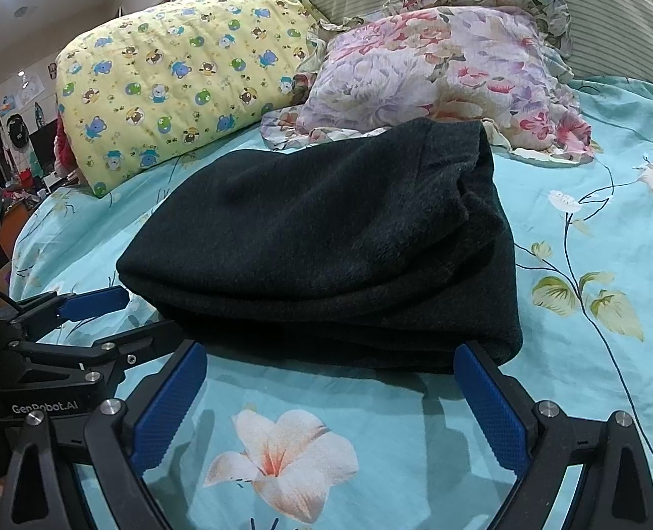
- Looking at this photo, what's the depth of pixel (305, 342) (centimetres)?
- 16.4 cm
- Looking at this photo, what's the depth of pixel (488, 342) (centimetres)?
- 10.9 cm
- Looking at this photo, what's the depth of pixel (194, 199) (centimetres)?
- 20.6 cm
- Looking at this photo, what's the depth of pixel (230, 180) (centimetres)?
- 20.6 cm
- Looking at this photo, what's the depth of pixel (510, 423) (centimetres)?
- 6.5 cm
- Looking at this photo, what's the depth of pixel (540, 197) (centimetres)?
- 21.8 cm
